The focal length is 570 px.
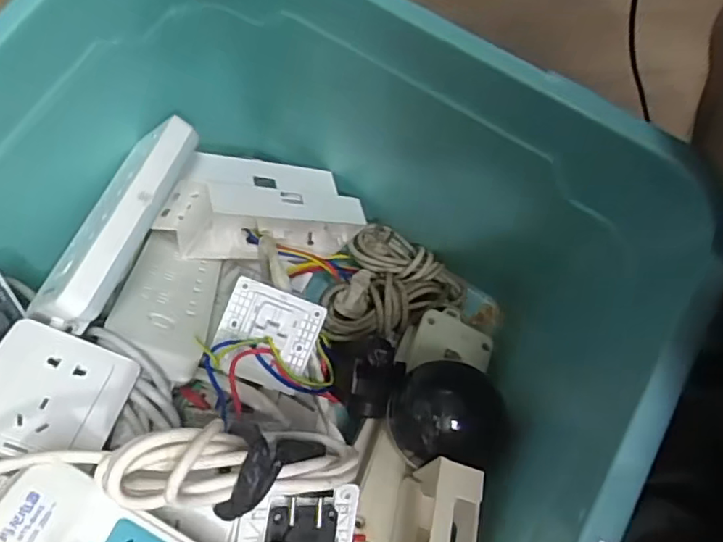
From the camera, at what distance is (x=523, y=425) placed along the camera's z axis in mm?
478

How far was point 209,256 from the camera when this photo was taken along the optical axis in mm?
571

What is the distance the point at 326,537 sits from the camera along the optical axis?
1.290 feet

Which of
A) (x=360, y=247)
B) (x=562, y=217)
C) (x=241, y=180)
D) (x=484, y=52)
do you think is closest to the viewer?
(x=484, y=52)

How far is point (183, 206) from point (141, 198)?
11.3cm

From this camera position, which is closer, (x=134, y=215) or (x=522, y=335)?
(x=134, y=215)

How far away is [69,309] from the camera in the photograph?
37.7 centimetres

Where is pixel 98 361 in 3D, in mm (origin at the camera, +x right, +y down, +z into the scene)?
(-176, 61, 383)

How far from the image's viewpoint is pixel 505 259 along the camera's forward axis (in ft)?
1.79

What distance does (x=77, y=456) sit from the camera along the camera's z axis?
307 mm

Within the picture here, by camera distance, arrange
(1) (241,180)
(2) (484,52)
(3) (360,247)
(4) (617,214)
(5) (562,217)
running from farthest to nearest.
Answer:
(3) (360,247)
(1) (241,180)
(5) (562,217)
(4) (617,214)
(2) (484,52)

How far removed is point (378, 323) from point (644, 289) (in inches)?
10.09

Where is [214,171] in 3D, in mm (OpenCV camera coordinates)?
(-133, -90, 515)

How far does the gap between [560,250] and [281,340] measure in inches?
9.53

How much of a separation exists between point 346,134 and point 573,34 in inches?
16.63

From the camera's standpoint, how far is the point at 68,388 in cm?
36.6

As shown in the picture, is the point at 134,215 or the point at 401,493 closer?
the point at 134,215

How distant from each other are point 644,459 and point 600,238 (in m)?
0.17

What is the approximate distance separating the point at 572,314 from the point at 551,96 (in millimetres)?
199

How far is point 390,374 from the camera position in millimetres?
490

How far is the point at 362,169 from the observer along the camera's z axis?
60.1cm

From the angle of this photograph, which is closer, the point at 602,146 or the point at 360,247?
the point at 602,146

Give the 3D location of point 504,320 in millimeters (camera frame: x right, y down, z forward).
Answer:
(144, 50, 579)
